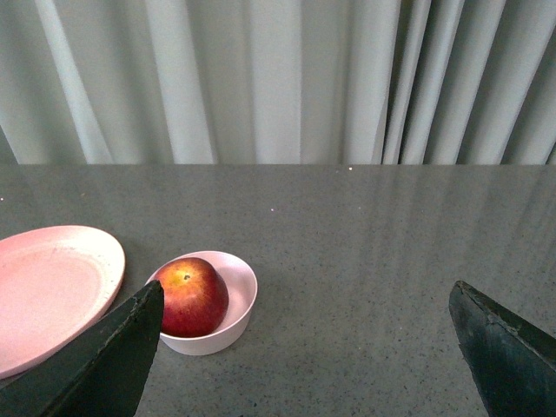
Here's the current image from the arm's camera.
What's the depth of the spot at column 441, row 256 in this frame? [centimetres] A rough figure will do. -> The camera sees the spot at column 441, row 256 at a depth of 47 centimetres.
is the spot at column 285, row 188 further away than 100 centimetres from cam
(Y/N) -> N.
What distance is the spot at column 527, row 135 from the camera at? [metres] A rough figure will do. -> The z-distance from the camera to the spot at column 527, row 135 is 0.67 metres.
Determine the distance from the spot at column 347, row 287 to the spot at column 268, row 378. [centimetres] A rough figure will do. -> The straight-line distance between the spot at column 347, row 287 and the spot at column 268, row 378 is 15 centimetres.
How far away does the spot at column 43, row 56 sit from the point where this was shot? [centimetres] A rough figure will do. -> Looking through the camera, the spot at column 43, row 56 is about 61 centimetres away.
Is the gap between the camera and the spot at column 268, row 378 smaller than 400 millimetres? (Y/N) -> Y.
